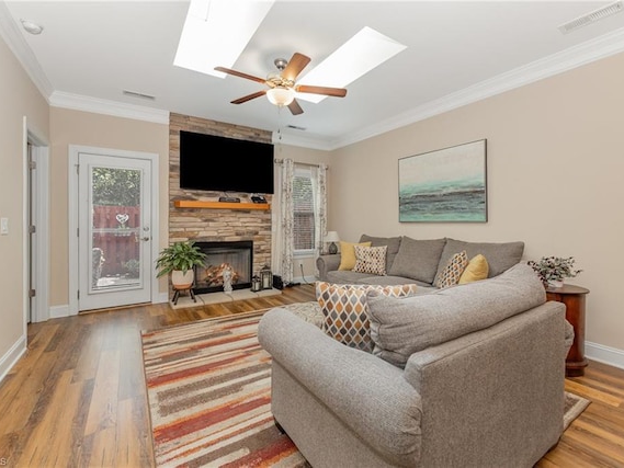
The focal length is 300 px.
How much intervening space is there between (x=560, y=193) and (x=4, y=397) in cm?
481

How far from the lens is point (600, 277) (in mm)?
2692

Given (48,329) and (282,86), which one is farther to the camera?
(48,329)

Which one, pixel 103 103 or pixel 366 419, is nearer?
pixel 366 419

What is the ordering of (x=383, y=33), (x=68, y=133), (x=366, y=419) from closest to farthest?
(x=366, y=419) < (x=383, y=33) < (x=68, y=133)

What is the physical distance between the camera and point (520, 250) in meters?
3.06

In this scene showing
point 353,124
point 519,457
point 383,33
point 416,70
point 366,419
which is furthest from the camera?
point 353,124

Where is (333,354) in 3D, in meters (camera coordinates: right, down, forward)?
(0.09, 0.48, 1.21)

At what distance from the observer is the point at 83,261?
3995 mm

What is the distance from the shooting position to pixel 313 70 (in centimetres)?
321

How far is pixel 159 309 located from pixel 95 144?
93.0 inches

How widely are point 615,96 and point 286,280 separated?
15.4 feet

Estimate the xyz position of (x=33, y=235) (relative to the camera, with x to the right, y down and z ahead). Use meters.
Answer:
(-3.34, 0.01, 3.62)

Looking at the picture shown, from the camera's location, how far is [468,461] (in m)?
1.11

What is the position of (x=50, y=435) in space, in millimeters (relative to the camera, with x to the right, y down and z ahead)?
(-1463, 1131, 1697)

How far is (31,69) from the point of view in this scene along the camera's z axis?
3002 mm

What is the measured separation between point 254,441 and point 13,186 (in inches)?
114

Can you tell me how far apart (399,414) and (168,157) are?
4.65 meters

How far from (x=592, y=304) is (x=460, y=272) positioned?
110cm

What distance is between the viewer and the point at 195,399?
81.2 inches

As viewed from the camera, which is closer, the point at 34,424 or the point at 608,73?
the point at 34,424

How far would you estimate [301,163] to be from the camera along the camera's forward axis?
5808mm

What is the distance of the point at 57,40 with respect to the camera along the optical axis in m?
2.68
